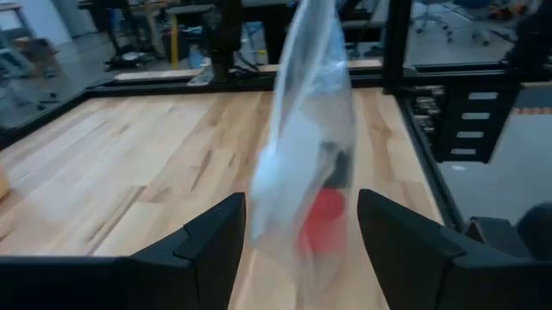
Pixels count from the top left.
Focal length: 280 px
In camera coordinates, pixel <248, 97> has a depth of 0.621 m.
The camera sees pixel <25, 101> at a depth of 3.322 m.
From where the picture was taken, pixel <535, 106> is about 2.185 m away.
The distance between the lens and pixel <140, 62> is 4.263 m.
